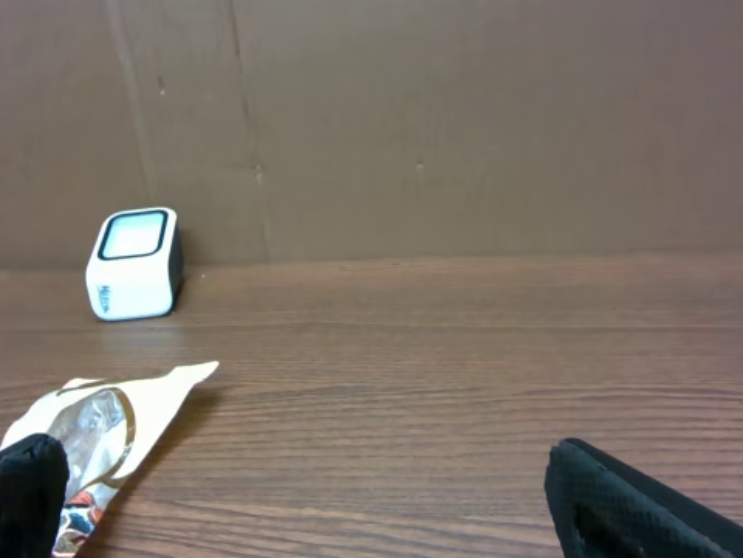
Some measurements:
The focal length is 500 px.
Prompt: The packet seen at (x=106, y=417) would vanish from the frame earliest under a pan in which direction, left or right?
Response: right

Prompt: Does the packet seen at (x=106, y=417) appear somewhere other than left of the photo's centre?
Response: no

